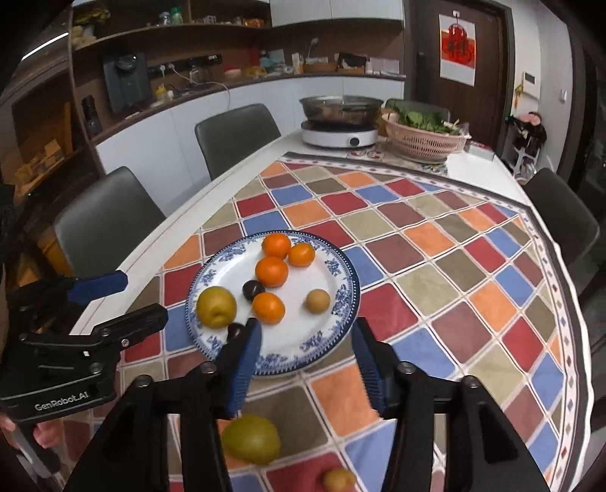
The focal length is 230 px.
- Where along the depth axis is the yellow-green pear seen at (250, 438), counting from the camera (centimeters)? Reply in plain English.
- The yellow-green pear seen at (250, 438) lies at roughly 13.6 centimeters from the camera.
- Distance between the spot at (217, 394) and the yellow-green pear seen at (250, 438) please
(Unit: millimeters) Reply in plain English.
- Straight-line distance, the spot at (217, 394) to the yellow-green pear seen at (250, 438): 112 millimeters.
